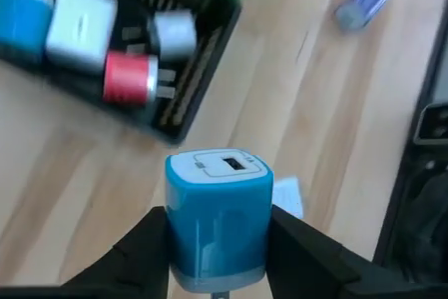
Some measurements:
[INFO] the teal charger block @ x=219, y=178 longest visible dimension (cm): 4.2
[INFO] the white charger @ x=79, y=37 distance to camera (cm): 20.5
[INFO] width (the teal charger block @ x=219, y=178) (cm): 2.7
